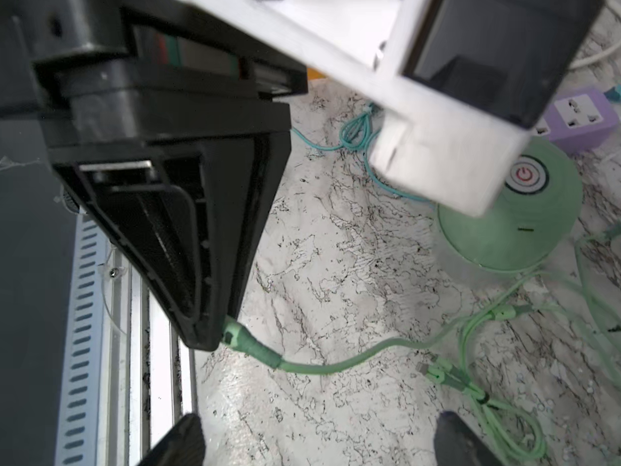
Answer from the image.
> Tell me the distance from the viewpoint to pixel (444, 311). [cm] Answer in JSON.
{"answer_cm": 29.8}
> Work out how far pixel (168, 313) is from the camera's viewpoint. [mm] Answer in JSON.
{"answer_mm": 131}
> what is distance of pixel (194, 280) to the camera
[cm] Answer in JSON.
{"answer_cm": 13.2}
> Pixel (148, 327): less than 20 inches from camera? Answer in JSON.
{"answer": true}
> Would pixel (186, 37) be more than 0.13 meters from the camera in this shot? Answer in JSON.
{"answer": false}
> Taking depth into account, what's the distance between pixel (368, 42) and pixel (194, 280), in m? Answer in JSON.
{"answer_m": 0.098}
